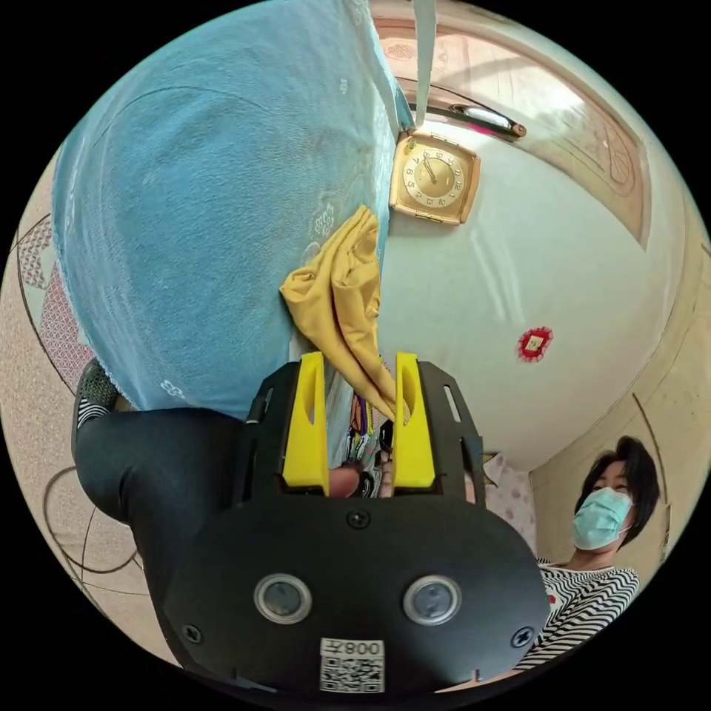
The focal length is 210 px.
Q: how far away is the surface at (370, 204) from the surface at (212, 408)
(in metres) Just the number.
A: 0.567
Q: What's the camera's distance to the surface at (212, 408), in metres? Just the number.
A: 0.144
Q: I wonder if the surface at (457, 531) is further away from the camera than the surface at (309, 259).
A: no
